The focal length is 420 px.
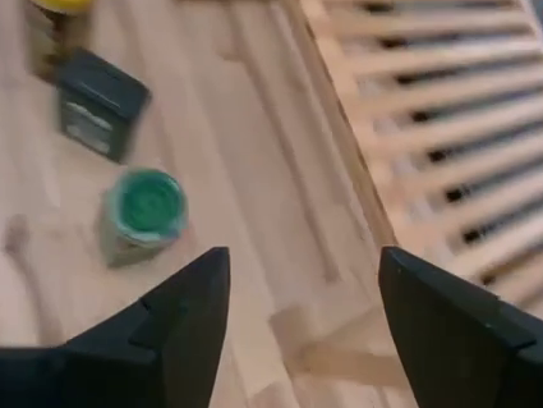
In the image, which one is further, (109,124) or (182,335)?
(109,124)

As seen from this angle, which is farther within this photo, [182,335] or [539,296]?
[539,296]

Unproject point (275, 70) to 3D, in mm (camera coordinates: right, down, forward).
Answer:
(4, -141, 438)

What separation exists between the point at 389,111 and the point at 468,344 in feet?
0.667

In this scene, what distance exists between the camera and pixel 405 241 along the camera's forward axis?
232mm

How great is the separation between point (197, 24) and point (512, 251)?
1.128 ft

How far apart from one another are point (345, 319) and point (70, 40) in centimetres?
33.0

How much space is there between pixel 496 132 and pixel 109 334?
0.303 meters

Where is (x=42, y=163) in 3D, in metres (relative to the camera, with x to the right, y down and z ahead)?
(-0.178, -0.032, 0.320)

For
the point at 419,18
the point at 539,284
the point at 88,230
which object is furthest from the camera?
the point at 88,230

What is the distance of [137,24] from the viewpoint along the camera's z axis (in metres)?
0.386

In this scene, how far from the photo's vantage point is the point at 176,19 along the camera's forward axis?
405 millimetres

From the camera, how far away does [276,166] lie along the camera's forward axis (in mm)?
406

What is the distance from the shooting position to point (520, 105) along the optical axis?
316 mm

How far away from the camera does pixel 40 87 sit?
1.094 ft

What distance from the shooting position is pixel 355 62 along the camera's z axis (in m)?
0.254

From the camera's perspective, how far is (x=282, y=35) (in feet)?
1.495

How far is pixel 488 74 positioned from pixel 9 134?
14.52 inches

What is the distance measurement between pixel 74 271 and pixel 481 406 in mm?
303

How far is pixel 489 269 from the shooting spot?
0.829ft

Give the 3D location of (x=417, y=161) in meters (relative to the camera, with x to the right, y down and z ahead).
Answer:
(0.088, -0.026, 0.252)

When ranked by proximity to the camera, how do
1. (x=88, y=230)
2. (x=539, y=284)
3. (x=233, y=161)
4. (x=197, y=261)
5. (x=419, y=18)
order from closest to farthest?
(x=197, y=261)
(x=539, y=284)
(x=419, y=18)
(x=88, y=230)
(x=233, y=161)
